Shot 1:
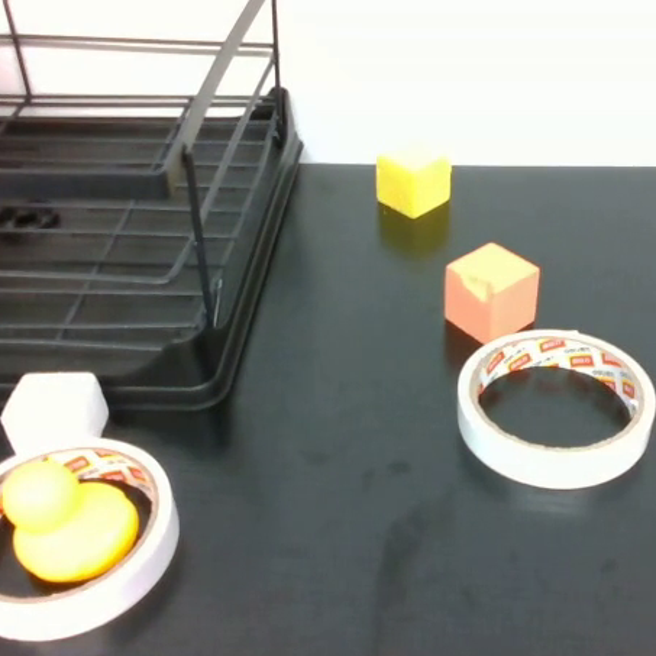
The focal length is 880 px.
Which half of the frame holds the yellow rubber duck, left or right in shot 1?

left

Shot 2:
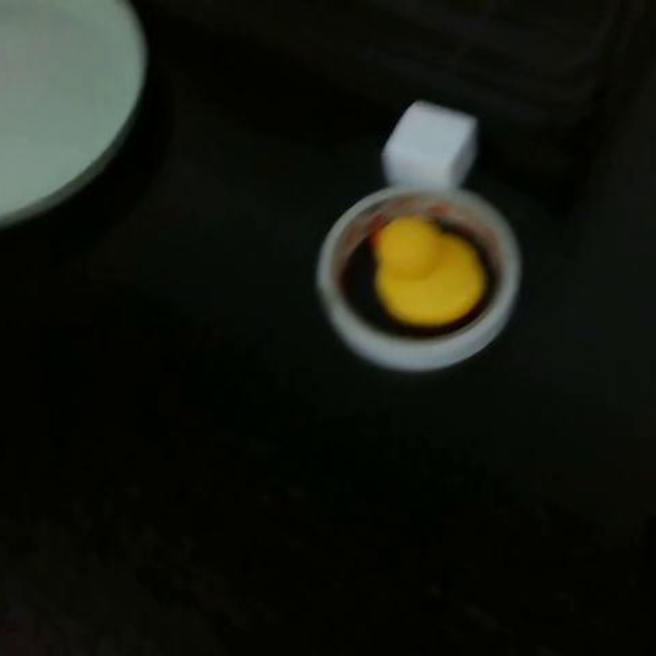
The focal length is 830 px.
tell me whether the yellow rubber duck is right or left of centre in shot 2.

right

